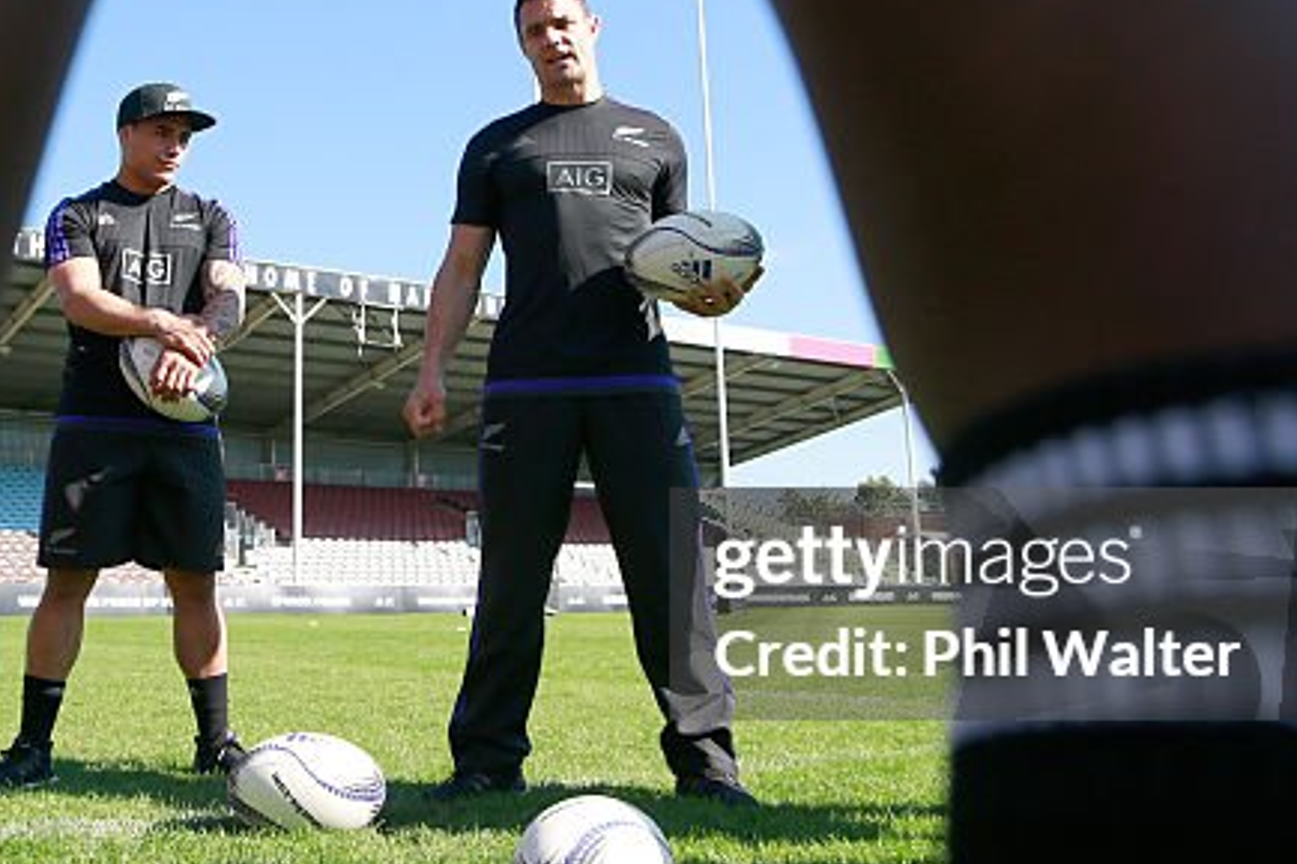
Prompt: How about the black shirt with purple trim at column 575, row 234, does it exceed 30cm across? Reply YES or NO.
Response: YES.

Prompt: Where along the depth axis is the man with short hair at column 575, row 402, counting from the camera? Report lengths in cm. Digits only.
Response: 467.0

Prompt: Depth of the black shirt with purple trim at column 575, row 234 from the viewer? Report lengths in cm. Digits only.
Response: 470.8

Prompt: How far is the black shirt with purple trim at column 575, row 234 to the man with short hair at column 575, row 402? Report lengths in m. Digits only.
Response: 0.377

